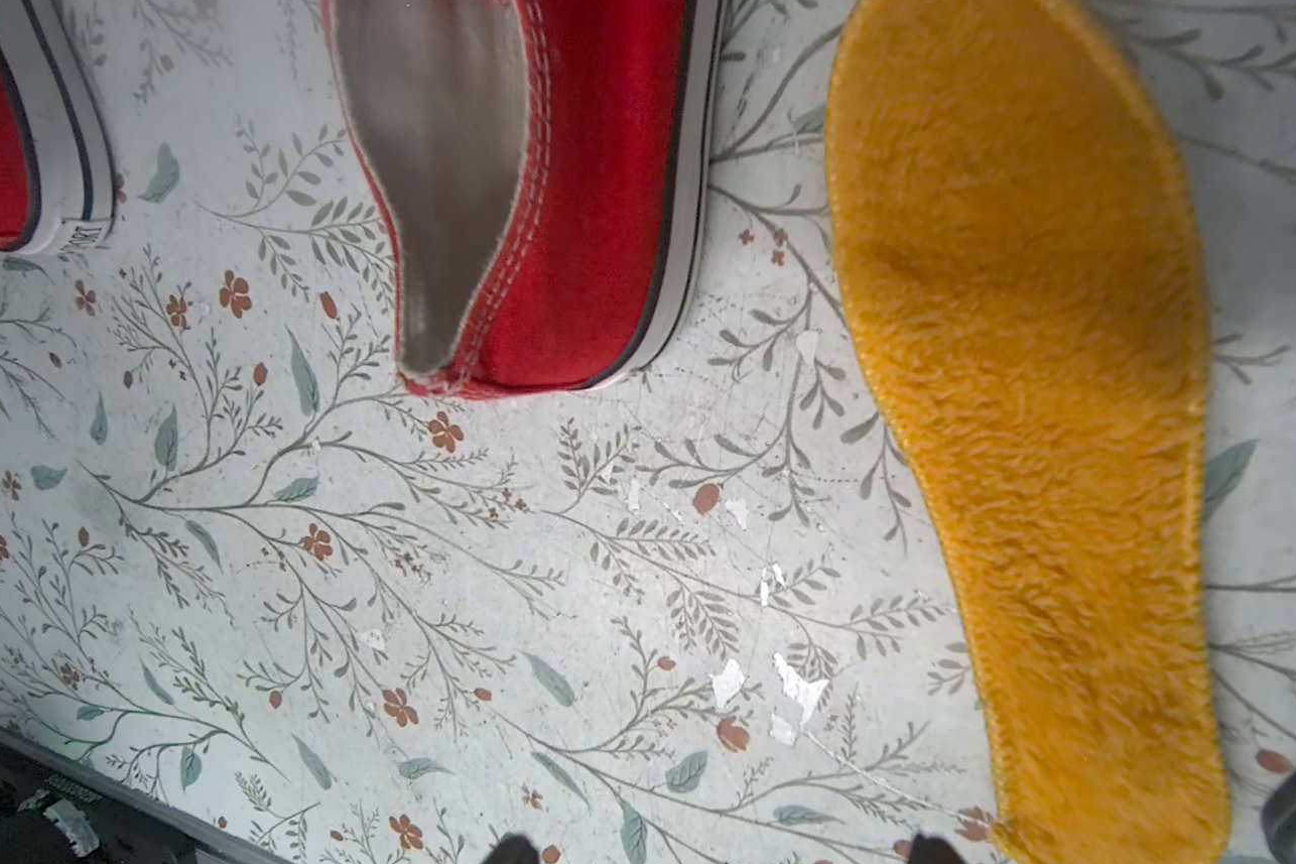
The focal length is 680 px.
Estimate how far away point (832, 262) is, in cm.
19.0
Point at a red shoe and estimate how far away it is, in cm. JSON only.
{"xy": [520, 21], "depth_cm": 13.9}
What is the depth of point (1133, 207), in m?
0.150
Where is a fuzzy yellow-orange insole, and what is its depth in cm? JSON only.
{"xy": [1017, 253], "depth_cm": 16.4}
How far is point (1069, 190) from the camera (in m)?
0.155
